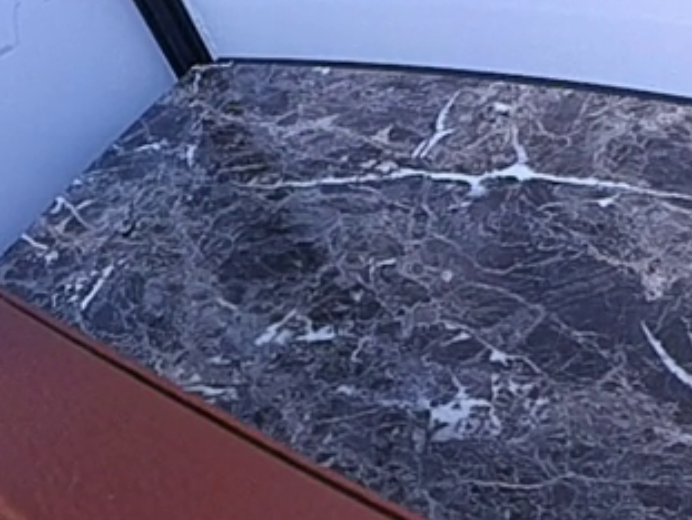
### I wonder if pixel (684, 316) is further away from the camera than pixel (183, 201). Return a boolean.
false

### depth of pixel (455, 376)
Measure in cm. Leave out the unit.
34.4

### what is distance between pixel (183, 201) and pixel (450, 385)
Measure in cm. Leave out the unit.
25.7

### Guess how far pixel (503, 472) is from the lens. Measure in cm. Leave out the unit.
30.0

